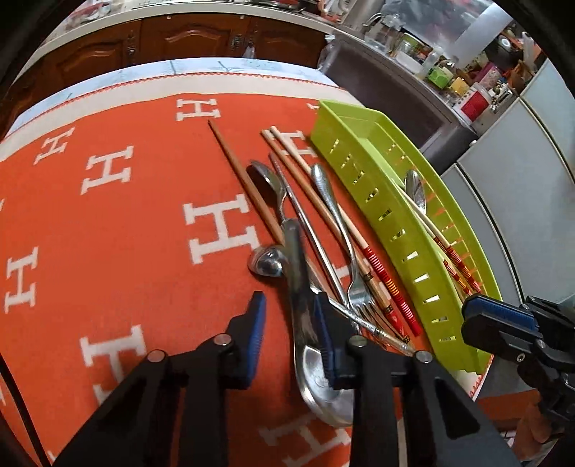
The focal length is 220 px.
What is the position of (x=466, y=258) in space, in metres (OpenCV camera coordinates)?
(0.213, 0.017, 0.197)

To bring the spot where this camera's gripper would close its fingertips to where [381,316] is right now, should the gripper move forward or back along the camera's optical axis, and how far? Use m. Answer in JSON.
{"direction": "forward", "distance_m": 0.020}

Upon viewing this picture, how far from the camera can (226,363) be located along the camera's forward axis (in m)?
0.069

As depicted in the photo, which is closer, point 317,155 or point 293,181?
point 293,181

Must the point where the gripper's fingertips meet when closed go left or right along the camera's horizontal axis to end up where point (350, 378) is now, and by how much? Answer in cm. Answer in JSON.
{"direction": "right", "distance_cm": 2.2}

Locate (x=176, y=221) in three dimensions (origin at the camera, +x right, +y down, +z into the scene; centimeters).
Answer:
(-7.3, -1.5, 13.4)

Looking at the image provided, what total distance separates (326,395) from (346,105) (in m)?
0.266

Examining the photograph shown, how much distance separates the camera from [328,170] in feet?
0.682

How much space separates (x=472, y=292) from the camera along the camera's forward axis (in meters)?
0.190

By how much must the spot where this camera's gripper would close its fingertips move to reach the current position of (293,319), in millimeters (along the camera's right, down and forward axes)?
(4, 9, -6)

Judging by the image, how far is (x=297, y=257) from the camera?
0.405ft

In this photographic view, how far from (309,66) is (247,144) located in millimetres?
903

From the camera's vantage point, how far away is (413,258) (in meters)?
0.158

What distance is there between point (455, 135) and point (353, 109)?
50.7 cm

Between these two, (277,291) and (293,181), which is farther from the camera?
(293,181)

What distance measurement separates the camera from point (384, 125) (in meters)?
0.244

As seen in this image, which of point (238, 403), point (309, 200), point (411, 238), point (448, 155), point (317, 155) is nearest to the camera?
point (238, 403)

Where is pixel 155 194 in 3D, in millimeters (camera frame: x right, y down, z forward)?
(-94, -36, 137)

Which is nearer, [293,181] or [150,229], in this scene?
[150,229]

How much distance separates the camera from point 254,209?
159 millimetres

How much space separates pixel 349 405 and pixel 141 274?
0.145 metres

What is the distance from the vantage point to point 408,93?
1.668ft

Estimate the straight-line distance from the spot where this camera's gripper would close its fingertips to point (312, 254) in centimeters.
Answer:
4.3

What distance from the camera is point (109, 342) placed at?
0.285ft

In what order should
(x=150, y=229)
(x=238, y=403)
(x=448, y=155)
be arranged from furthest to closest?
(x=448, y=155) → (x=150, y=229) → (x=238, y=403)

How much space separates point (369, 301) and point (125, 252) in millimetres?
174
